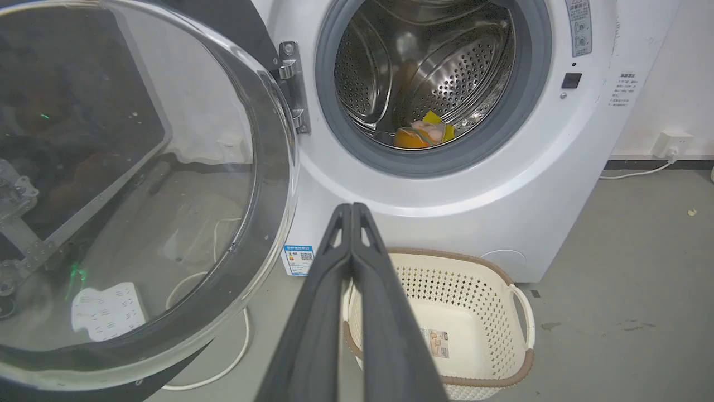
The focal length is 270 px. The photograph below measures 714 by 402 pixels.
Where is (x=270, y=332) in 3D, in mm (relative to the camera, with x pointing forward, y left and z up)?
(602, 190, -305)

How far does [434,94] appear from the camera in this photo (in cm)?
74.9

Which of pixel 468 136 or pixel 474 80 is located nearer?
pixel 468 136

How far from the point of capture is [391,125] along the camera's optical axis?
84.1 cm

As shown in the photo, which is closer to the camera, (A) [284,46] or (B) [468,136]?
(A) [284,46]

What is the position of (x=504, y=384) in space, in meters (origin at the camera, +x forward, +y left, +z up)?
(0.363, -0.203, -0.258)

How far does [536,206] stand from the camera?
49.5cm

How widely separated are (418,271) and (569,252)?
46.4cm

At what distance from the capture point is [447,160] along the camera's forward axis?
0.479m

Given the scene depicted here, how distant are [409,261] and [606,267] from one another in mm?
542

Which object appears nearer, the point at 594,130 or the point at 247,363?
the point at 594,130

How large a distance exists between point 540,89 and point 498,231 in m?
0.270

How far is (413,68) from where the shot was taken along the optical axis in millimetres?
734

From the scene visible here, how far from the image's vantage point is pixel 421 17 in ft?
2.126

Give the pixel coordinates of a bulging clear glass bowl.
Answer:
(140, 184)

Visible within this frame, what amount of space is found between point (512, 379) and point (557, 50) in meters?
0.456

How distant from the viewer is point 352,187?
0.527 meters

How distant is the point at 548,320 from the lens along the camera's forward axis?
58.5 centimetres
